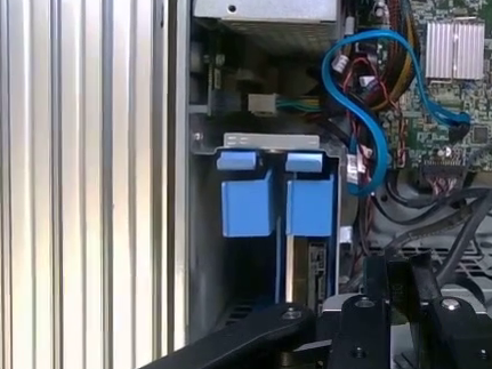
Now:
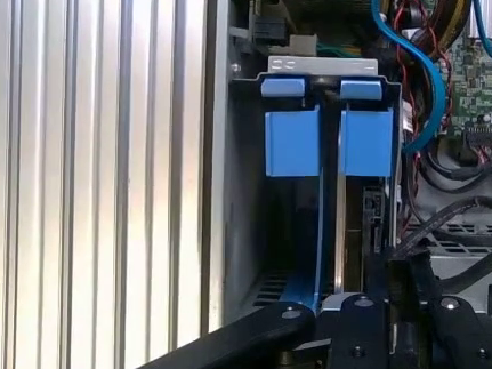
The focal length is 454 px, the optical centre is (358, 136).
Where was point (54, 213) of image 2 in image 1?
[44, 237]
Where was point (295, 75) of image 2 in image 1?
[248, 149]
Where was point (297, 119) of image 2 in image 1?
[249, 187]
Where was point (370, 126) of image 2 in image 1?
[313, 193]
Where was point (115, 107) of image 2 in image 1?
[99, 140]
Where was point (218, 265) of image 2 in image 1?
[182, 314]
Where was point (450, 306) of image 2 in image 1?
on the gripper
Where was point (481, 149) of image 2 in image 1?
[435, 180]
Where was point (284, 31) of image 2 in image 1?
[241, 100]
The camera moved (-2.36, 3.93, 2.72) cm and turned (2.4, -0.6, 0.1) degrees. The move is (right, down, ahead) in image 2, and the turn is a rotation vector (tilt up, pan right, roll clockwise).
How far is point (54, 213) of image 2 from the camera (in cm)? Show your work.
Same point in image 1: (44, 237)
Lens distortion: too large to triangulate
Depth by eye: about 32.0 cm
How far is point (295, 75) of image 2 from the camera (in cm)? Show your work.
Same point in image 1: (248, 149)
Lens distortion: small
Corrected for the turn = (248, 149) rotated by (-2.4, 0.6, -0.1) degrees = (253, 168)
Parallax in y = 168 - 75 = 93 px
Pixels from centre = 168 - 136 = 32 px
Depth = (focal length * move down - pixels from centre * move ahead) / parallax = (454 * 3.93 - 32 * 2.72) / 93 = (1784.22 - 87.04) / 93 = 1697.18 / 93 = 18.2 cm
